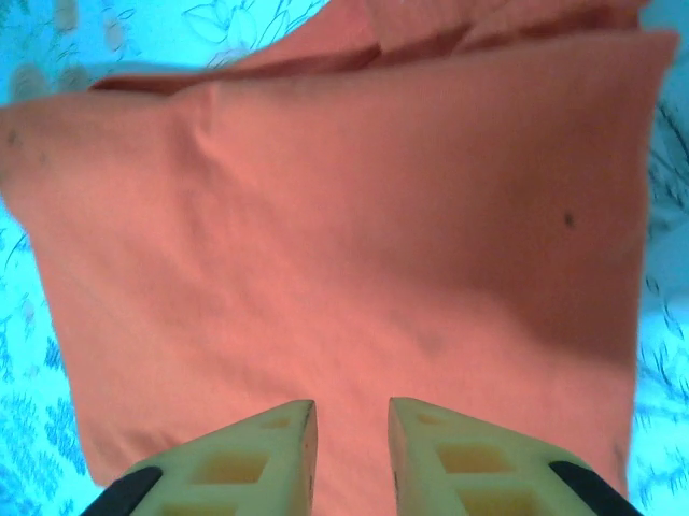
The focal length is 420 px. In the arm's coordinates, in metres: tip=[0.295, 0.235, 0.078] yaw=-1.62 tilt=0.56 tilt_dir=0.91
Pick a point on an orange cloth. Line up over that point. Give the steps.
Orange cloth: at (362, 215)
Going straight down, the gripper lands at: (419, 349)
Error right in the image ≈ -0.019 m
Error up in the image ≈ 0.043 m
Image right, in the arm's axes = (cos(yaw), sin(yaw)) = (cos(-1.62), sin(-1.62)) = (-0.049, -0.999)
Image up, in the arm's axes = (-sin(yaw), cos(yaw)) = (0.999, -0.049)
Move = error right × image right + error up × image up = -0.019 × (-0.049, -0.999) + 0.043 × (0.999, -0.049) = (0.044, 0.017) m
New position = tip + move = (0.295, 0.235) + (0.044, 0.017) = (0.339, 0.252) m
Distance to move = √(0.044² + 0.017²) = 0.047 m
Lined up to begin with (within 0.02 m)? 0.047 ≥ 0.02, so no
